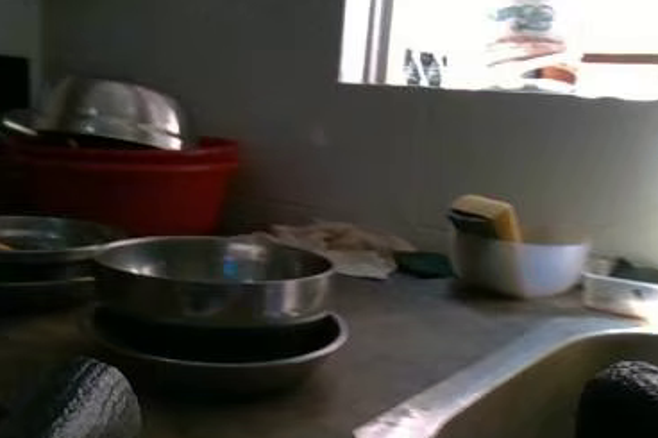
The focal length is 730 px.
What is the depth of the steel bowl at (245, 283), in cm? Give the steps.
Actual size ~ 13.7 cm
Endpoints: (94, 275), (330, 288)
Size in the image = sqrt((330 - 94)**2 + (288 - 275)**2) = 236 px
Depth = focal length * actual size / size in the image = 730 * 13.7 / 236 = 42.4 cm
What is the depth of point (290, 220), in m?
0.978
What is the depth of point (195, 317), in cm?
39.6
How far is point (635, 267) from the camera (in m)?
0.716
